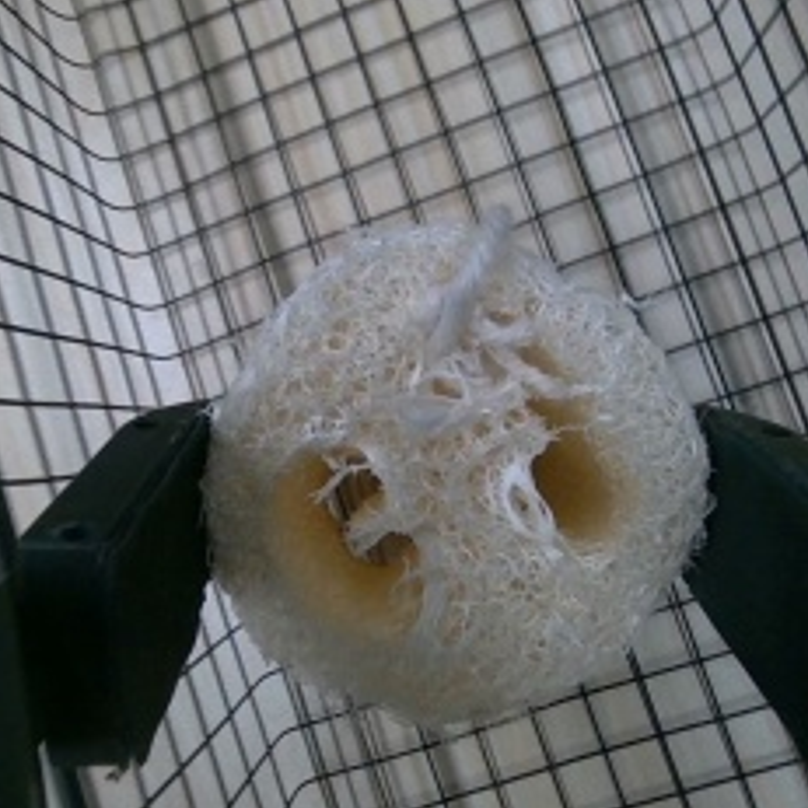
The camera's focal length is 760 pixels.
the pale round loofah sponge - width = 4.9 cm
distance from camera to the pale round loofah sponge = 7.6 cm
